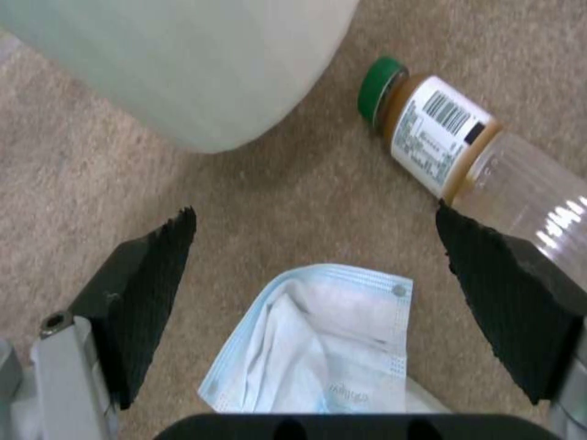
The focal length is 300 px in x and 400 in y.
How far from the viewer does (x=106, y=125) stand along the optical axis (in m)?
0.351

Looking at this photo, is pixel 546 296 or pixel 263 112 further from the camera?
pixel 263 112

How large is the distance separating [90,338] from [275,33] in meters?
0.129

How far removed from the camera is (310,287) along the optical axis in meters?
0.210

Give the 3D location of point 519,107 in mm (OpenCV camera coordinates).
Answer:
(177, -67, 231)

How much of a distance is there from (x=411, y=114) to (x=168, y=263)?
0.559 feet

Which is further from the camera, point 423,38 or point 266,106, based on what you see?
point 423,38

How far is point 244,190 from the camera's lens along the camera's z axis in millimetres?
275

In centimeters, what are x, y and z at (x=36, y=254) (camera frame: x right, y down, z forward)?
(-27.8, 2.7, 31.5)

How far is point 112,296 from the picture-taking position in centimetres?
7.3

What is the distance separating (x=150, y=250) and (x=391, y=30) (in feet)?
0.906

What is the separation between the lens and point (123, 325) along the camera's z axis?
2.90 inches

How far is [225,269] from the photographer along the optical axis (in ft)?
0.832

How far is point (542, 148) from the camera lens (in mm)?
218

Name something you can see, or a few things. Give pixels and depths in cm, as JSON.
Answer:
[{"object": "face mask", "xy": [324, 342], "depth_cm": 18.1}]

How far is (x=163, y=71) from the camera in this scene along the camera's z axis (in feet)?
0.477

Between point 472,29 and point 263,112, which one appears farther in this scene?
point 472,29

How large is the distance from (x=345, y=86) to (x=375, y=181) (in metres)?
0.081
